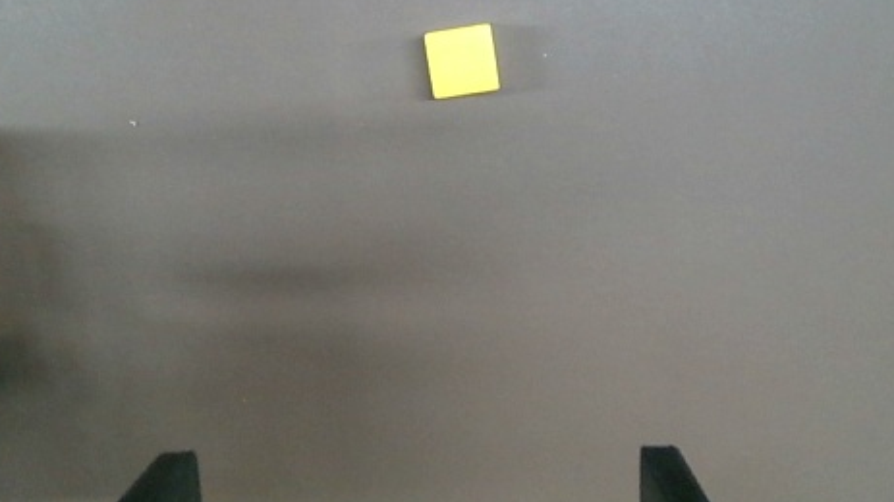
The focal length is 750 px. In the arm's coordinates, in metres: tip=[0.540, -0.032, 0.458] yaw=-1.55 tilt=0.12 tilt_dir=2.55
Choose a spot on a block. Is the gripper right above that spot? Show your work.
Block: pixel (464, 60)
Where the gripper would land: (488, 143)
Error right in the image ~ -0.017 m
Error up in the image ~ 0.069 m
Image right, in the arm's axes = (cos(yaw), sin(yaw)) = (cos(-1.55), sin(-1.55)) = (0.021, -1.000)
Image up, in the arm's axes = (-sin(yaw), cos(yaw)) = (1.000, 0.021)
Move = error right * image right + error up * image up = -0.017 * (0.021, -1.000) + 0.069 * (1.000, 0.021) = (0.069, 0.018) m
Goal = tip + move = (0.540, -0.032) + (0.069, 0.018) = (0.609, -0.014) m
Length of the move = sqrt(0.069**2 + 0.018**2) = 0.071 m
Lined up (within 0.02 m)? 0.071 >= 0.02, so no
